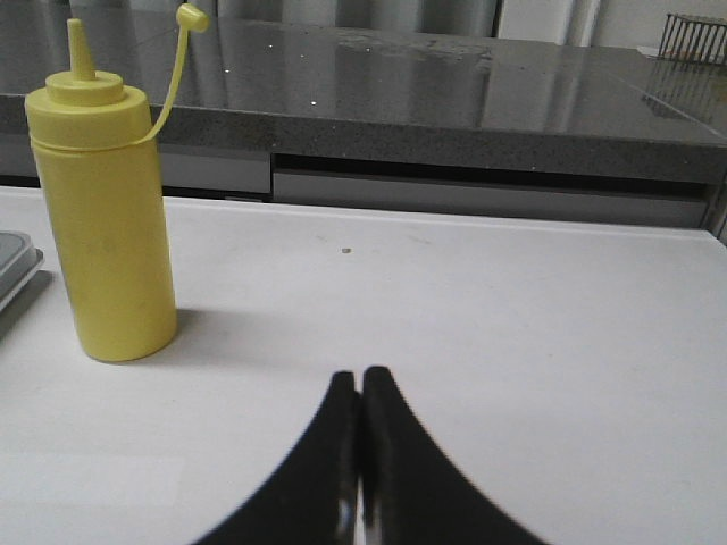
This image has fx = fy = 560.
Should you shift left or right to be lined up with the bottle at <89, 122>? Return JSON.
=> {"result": "left"}
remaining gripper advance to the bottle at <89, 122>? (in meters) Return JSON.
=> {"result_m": 0.194}
